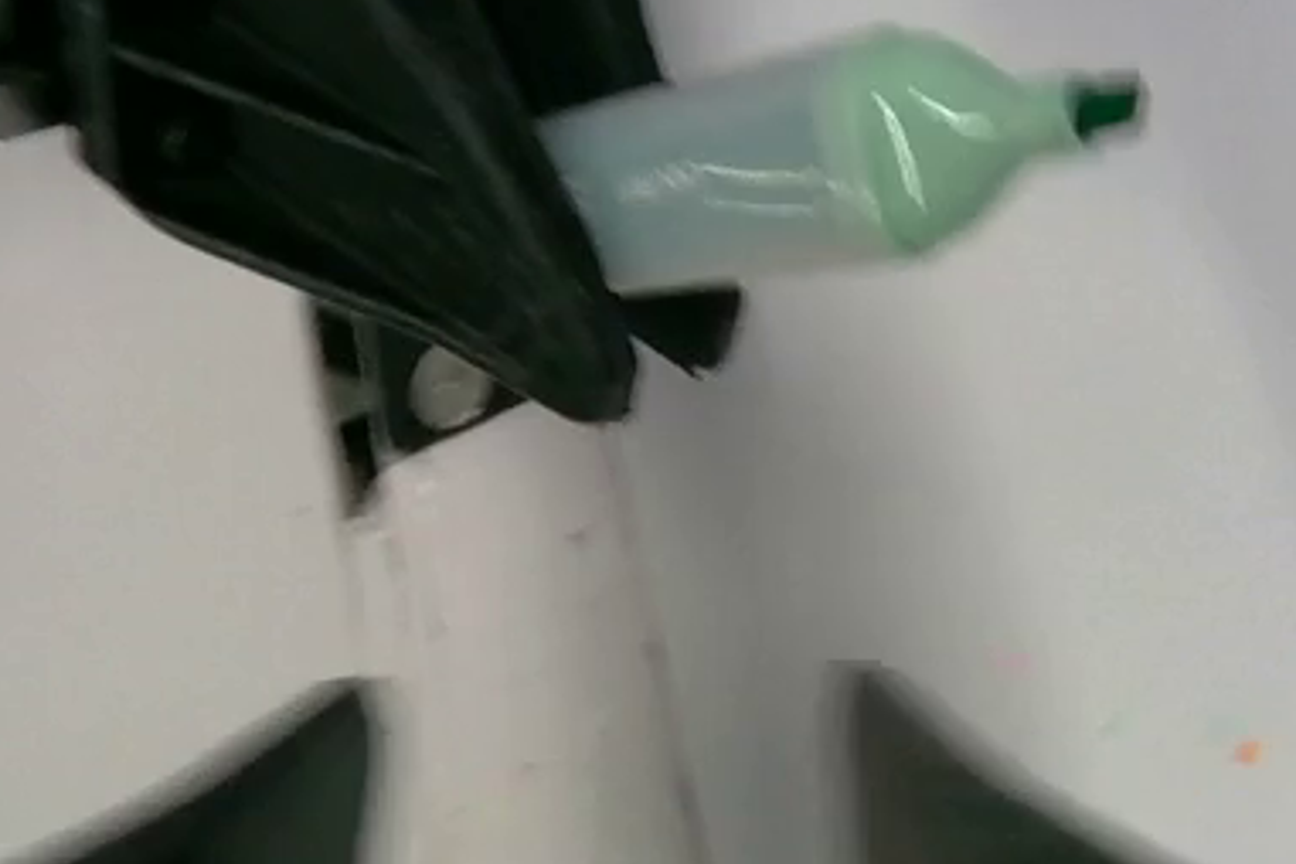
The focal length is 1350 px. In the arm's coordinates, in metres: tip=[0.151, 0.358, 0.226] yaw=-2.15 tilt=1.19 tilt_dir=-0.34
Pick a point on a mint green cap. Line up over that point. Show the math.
Mint green cap: pixel (933, 124)
Spot straight below the gripper: (1081, 785)
Gap right in the picture ≈ 0.045 m (measured in the arm's xy plane; from this camera angle, the point appears left of the landing spot)
Gap up in the picture ≈ 0.051 m
Picture right, in the arm's axes = (cos(yaw), sin(yaw)) = (cos(-2.15), sin(-2.15)) = (-0.547, -0.837)
Picture up, in the arm's axes = (-sin(yaw), cos(yaw)) = (0.837, -0.547)
Move = gap right * picture right + gap up * picture up = 0.045 * (-0.547, -0.837) + 0.051 * (0.837, -0.547) = (0.018, -0.066) m
New position = tip + move = (0.151, 0.358) + (0.018, -0.066) = (0.169, 0.292) m
Distance to move = sqrt(0.018^2 + (-0.066)^2) = 0.068 m
Lined up to begin with (within 0.02 m)? 0.068 >= 0.02, so no
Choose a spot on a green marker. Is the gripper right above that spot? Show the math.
Green marker: pixel (848, 151)
Spot straight below the gripper: (1081, 785)
Gap right in the picture ≈ 0.036 m (measured in the arm's xy plane; from this camera angle, the point appears left of the landing spot)
Gap up in the picture ≈ 0.051 m
Picture right, in the arm's axes = (cos(yaw), sin(yaw)) = (cos(-2.15), sin(-2.15)) = (-0.547, -0.837)
Picture up, in the arm's axes = (-sin(yaw), cos(yaw)) = (0.837, -0.547)
Move = gap right * picture right + gap up * picture up = 0.036 * (-0.547, -0.837) + 0.051 * (0.837, -0.547) = (0.023, -0.058) m
New position = tip + move = (0.151, 0.358) + (0.023, -0.058) = (0.174, 0.300) m
Distance to move = sqrt(0.023^2 + (-0.058)^2) = 0.062 m
Lined up (within 0.02 m)? 0.062 >= 0.02, so no
